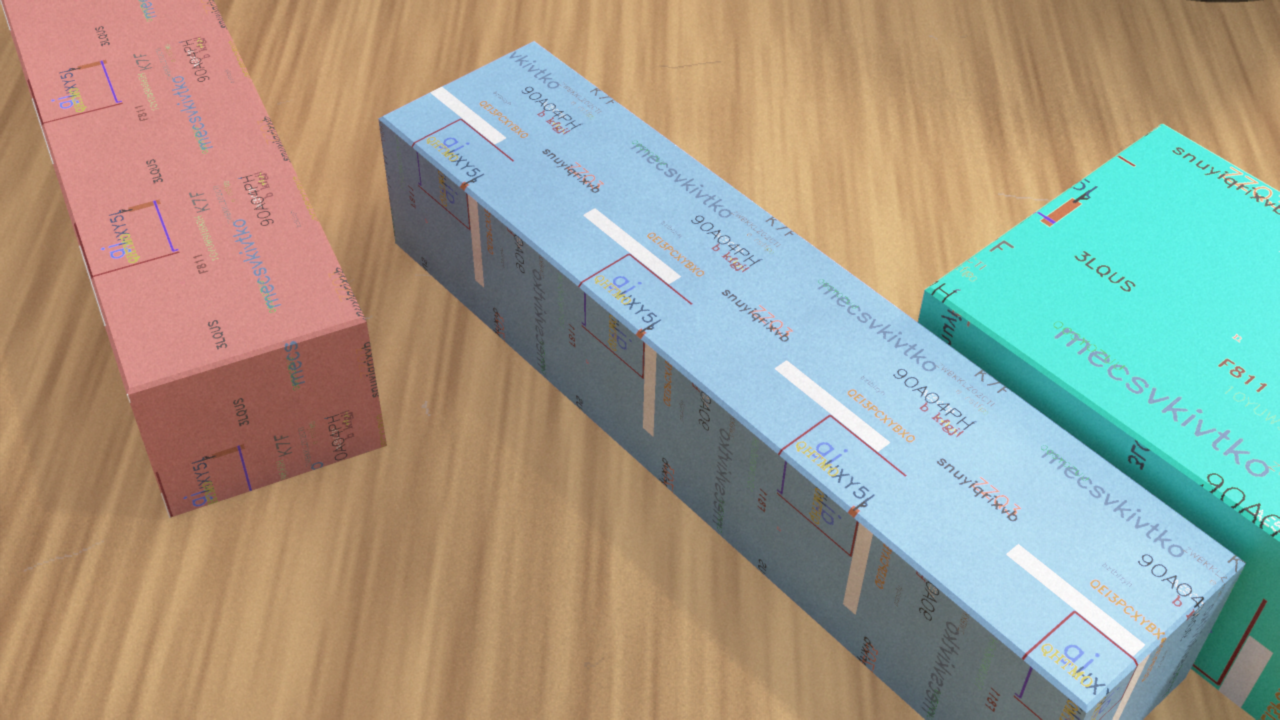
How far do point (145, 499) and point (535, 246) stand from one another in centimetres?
9.7

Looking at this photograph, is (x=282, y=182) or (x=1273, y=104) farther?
(x=1273, y=104)

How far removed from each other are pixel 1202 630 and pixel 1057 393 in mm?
50

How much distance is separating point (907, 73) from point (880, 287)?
85 mm

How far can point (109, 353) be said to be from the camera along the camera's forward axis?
0.35 meters

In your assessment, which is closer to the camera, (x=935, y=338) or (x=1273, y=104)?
(x=935, y=338)

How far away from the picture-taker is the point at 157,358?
0.30 meters

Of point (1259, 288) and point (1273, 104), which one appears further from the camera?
point (1273, 104)

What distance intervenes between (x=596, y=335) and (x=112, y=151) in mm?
115

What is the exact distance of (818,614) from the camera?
0.30 metres

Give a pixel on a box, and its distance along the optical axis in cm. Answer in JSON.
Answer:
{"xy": [801, 408], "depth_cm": 29.3}

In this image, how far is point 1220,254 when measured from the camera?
313 millimetres

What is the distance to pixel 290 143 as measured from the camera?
0.40 metres

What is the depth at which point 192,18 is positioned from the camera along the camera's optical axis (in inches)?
14.66

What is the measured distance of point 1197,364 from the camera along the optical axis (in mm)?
293

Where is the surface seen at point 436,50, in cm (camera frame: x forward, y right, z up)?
(43.2, -5.6, 8.6)

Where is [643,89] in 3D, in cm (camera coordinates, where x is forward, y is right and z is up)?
(42.1, 0.1, 7.3)

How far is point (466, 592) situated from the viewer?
0.31 metres
